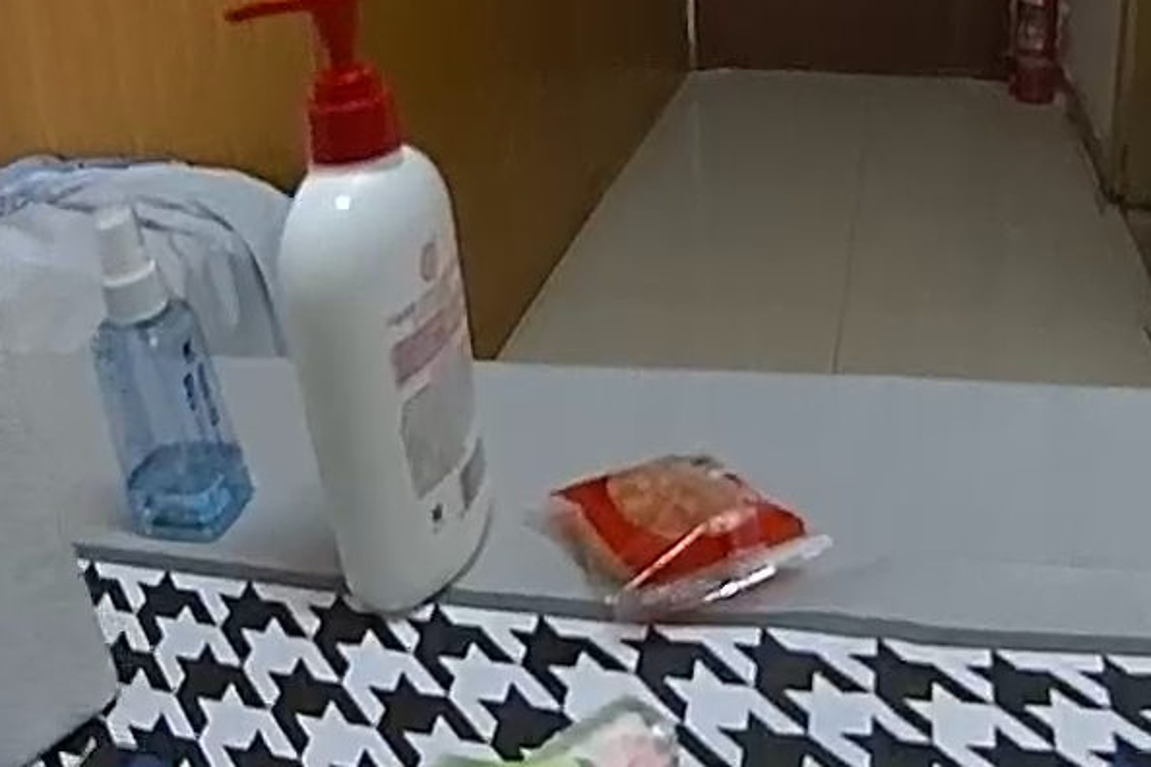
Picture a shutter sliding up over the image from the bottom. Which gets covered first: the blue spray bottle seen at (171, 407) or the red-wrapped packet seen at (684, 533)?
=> the red-wrapped packet
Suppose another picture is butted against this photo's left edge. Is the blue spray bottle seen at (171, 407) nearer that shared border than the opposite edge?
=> yes
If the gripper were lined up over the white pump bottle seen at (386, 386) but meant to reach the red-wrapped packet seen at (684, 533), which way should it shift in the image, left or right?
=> right
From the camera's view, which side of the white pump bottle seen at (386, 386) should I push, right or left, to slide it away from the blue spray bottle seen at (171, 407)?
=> left
